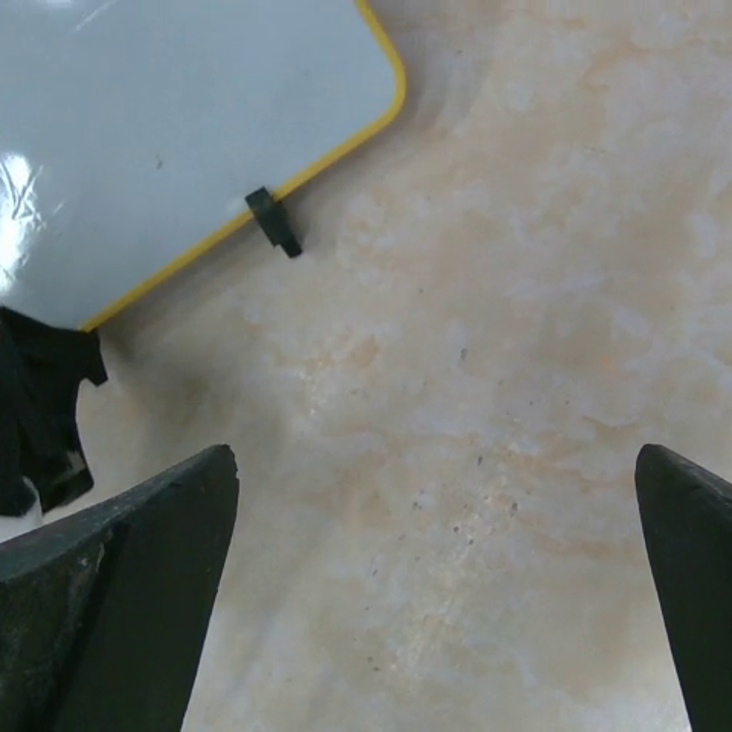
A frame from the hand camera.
> If the end effector travels 16 centimeters straight along where it's pointed, does it stop short of the black clip at pixel (267, 209)? (Y/N)
Y
> The gripper must shift which way to line up with the black clip at pixel (267, 209), left or right?
Left
